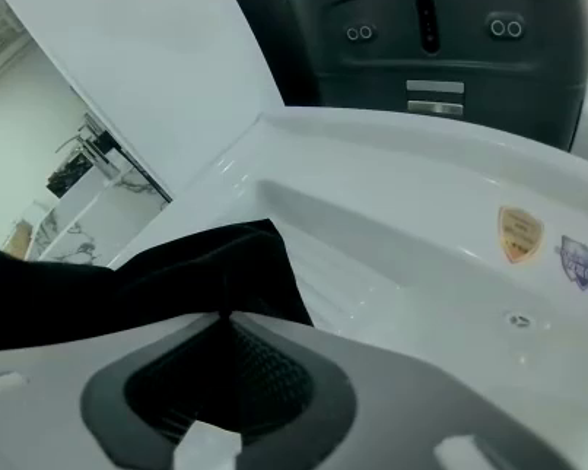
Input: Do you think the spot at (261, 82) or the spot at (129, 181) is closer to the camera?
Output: spot at (261, 82)
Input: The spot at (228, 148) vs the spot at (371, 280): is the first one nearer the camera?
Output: Nope
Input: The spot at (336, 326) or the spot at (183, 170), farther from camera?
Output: spot at (183, 170)
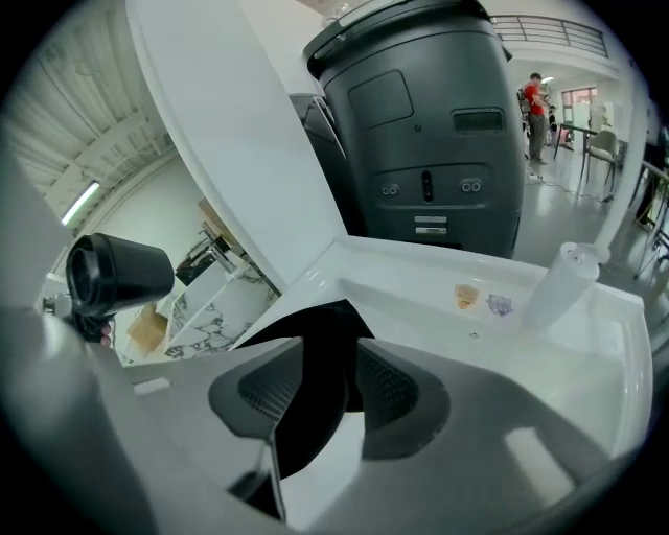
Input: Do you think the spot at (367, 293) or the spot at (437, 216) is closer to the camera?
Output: spot at (367, 293)
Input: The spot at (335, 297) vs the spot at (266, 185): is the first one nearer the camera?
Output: Nope
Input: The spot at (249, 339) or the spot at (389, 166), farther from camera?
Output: spot at (389, 166)
